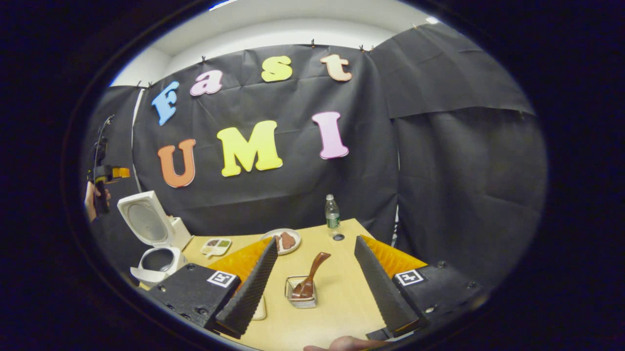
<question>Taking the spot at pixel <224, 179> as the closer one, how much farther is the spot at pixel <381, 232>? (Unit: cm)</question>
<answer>It's 24.9 centimetres farther away.</answer>
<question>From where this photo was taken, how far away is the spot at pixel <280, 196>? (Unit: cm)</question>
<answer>It's roughly 86.4 centimetres from the lens.</answer>
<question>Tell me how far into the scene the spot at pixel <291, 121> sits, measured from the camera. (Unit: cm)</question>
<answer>About 84.3 centimetres from the camera.</answer>
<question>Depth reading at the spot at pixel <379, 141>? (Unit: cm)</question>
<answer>About 91.7 centimetres from the camera.</answer>
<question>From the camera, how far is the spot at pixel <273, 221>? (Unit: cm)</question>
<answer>Close to 87.4 centimetres.</answer>
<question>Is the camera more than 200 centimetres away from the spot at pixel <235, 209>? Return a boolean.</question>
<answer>False</answer>
